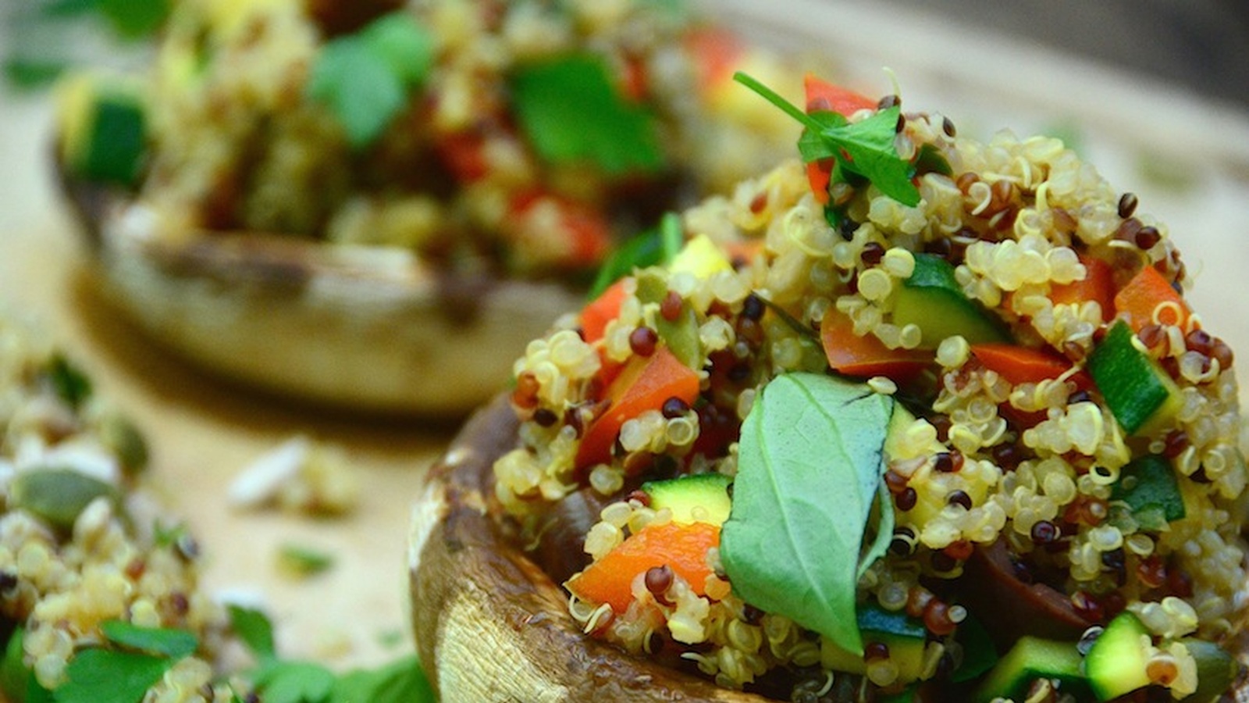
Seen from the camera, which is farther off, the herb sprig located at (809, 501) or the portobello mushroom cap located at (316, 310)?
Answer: The portobello mushroom cap
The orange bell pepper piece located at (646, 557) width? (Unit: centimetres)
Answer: Roughly 0.9 centimetres
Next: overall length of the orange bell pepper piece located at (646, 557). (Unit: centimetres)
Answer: Roughly 1.6 centimetres
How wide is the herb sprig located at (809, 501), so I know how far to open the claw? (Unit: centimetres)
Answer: Roughly 1.6 centimetres
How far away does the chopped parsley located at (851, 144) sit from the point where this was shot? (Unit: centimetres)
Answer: Roughly 22.9 centimetres
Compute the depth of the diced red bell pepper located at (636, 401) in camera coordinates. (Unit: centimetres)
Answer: Roughly 23.6 centimetres
